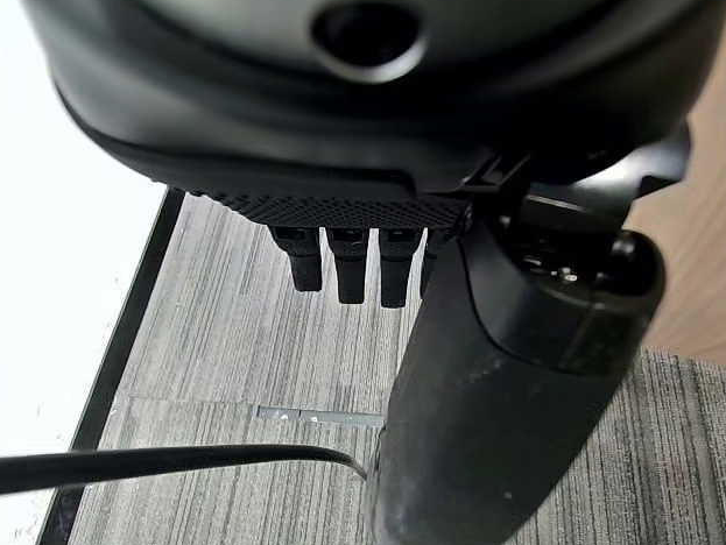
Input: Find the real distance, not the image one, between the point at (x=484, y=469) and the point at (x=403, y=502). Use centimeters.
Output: 2.1 cm
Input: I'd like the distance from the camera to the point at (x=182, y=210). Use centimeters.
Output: 87.3 cm
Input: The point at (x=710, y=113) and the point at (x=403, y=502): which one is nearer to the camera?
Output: the point at (x=403, y=502)
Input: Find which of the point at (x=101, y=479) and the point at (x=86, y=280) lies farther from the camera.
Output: the point at (x=86, y=280)
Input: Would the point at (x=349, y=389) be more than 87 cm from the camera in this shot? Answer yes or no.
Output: no
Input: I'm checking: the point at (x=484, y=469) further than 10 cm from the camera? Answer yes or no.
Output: no
